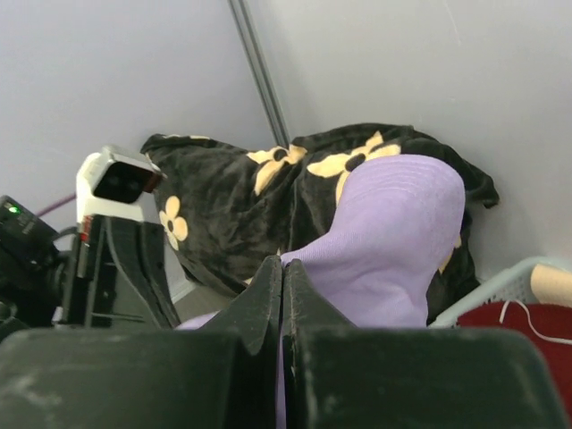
So which is further, pixel (40, 378) or pixel (193, 145)?
pixel (193, 145)
Pixel (405, 347) or pixel (522, 320): which one is nearer the camera?
pixel (405, 347)
how far away is pixel (424, 138) from the camera in this shot
Give it in centimetres.
55
how far past pixel (221, 393) is pixel (268, 109), depth-wise
Give it in centimetres.
91
For the log: distance between pixel (268, 109) and pixel (405, 347)? Give it in centimetres.
95
Q: distance between pixel (40, 378) and pixel (424, 138)? Give it in centimetres.
57
Please compute the straight-line distance between pixel (221, 393) and pixel (193, 145). Give it in centimetres.
78
